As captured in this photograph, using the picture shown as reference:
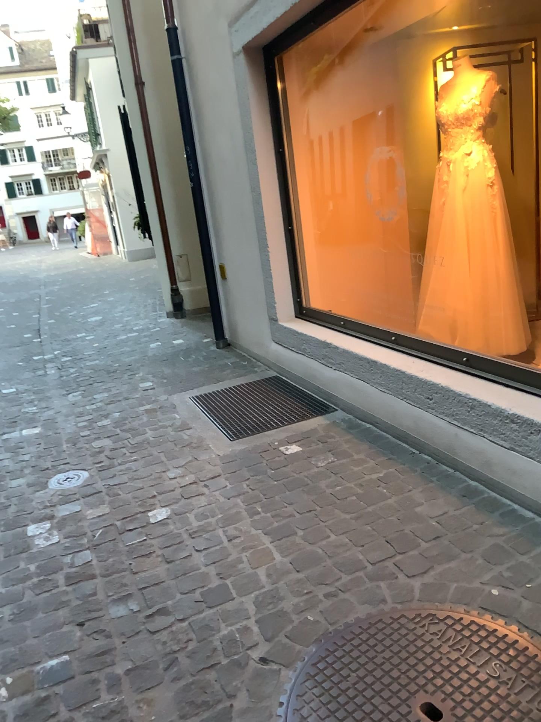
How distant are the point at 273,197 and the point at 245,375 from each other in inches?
49.7

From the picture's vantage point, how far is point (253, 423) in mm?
3377

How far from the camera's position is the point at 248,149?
154 inches

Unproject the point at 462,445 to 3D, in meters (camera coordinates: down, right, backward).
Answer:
(0.37, 0.77, -2.40)

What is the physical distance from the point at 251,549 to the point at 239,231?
2698mm

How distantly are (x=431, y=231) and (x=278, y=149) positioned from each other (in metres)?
1.08

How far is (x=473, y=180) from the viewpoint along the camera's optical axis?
343cm

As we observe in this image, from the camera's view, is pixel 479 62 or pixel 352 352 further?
pixel 479 62

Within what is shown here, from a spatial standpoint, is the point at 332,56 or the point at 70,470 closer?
the point at 70,470

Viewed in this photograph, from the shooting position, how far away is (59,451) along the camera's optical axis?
332 cm

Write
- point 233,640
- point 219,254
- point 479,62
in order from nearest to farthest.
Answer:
point 233,640 → point 479,62 → point 219,254

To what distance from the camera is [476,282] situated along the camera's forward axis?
139 inches

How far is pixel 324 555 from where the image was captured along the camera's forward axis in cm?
204

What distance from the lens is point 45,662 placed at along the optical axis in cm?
172

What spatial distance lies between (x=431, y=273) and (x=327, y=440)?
1311mm

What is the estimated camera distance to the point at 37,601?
201 centimetres

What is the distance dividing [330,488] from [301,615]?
0.78 metres

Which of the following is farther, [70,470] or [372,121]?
[372,121]

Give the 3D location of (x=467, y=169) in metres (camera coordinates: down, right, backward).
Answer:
(-1.05, 1.14, -3.43)

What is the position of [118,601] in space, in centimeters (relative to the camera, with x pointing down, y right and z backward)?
(81, -49, -196)

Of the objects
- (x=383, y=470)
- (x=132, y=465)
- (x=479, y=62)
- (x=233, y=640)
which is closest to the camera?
(x=233, y=640)

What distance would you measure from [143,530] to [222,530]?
1.08 feet

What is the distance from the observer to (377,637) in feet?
5.37
